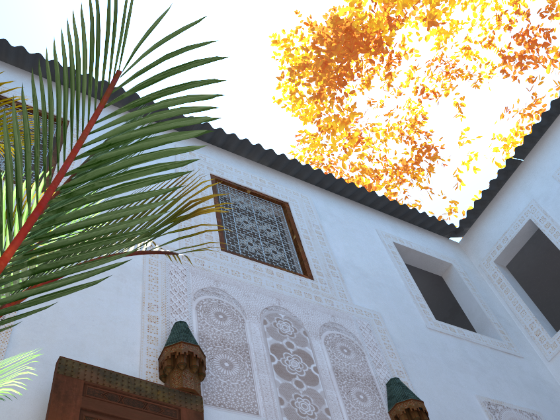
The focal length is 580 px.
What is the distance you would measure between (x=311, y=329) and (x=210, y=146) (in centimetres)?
202

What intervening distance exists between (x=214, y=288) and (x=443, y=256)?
2.72m

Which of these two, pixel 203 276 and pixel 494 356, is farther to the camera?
pixel 494 356

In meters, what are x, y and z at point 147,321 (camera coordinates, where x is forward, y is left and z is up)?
(2.57, 0.60, -0.50)

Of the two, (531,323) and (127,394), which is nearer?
(127,394)

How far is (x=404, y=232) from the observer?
514 centimetres

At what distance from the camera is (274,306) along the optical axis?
316 centimetres

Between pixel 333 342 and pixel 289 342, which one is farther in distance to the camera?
pixel 333 342

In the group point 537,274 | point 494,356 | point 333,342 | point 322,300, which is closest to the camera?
point 333,342

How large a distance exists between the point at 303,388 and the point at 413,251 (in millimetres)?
2477

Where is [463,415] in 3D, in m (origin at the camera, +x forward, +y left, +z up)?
(3.15, -1.04, -1.15)

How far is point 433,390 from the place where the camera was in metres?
3.22

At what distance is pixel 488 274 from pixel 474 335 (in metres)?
1.18

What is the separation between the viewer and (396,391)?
2901mm

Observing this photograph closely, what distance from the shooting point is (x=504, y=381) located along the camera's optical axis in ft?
12.2

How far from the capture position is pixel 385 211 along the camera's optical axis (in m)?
5.35

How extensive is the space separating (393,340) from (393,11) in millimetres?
6762

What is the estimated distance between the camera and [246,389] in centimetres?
250

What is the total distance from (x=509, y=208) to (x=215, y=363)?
11.7 feet

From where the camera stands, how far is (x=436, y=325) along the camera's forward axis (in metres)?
3.92

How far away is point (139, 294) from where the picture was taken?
8.92 ft

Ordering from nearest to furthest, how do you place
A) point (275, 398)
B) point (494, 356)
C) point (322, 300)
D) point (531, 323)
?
point (275, 398), point (322, 300), point (494, 356), point (531, 323)

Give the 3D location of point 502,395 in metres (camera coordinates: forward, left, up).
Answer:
(3.56, -1.41, -1.16)
